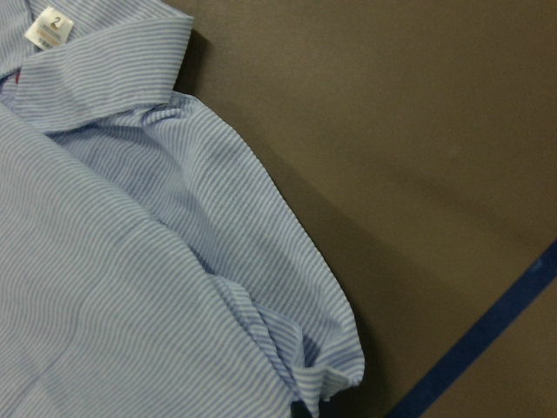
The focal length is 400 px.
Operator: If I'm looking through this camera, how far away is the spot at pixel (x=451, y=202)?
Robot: roughly 7.0 inches
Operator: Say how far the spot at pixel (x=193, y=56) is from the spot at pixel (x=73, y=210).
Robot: roughly 4.0 inches
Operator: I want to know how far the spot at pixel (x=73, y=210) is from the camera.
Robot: roughly 7.8 inches
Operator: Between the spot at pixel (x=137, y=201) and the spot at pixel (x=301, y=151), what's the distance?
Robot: roughly 3.7 inches
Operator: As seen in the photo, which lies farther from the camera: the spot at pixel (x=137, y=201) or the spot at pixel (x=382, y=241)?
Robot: the spot at pixel (x=137, y=201)
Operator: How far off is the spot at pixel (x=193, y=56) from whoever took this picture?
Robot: roughly 8.5 inches
